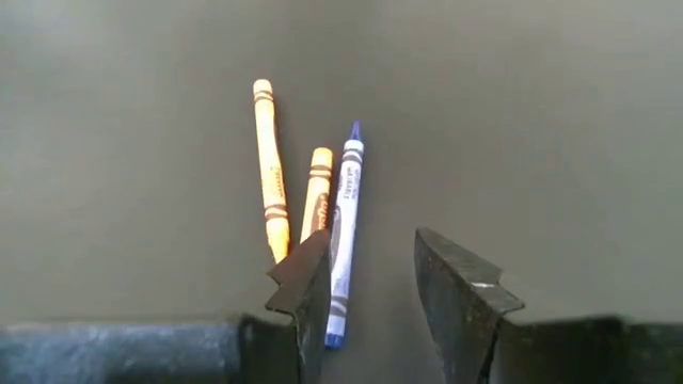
Prompt: Checking: how far is the orange crayon at (316, 192) from the point at (635, 201)?
Response: approx. 132 mm

Prompt: Checking: how far is the blue crayon at (342, 230) from the point at (448, 355)?
Response: approx. 58 mm

Prompt: Checking: how far is the point at (368, 33) from the point at (207, 165)?
Response: approx. 113 mm

Prompt: Checking: how far is the point at (570, 186) from the point at (554, 57)?
Response: approx. 74 mm

Prompt: How far into the scene is the point at (207, 165), counting from the camera?
Response: approx. 161 mm

Prompt: Which object lies further away from the lens, the blue crayon at (342, 230) or the point at (448, 355)?
Response: the blue crayon at (342, 230)

Prompt: What's the camera's distance to the point at (570, 186)?
Response: approx. 147 mm

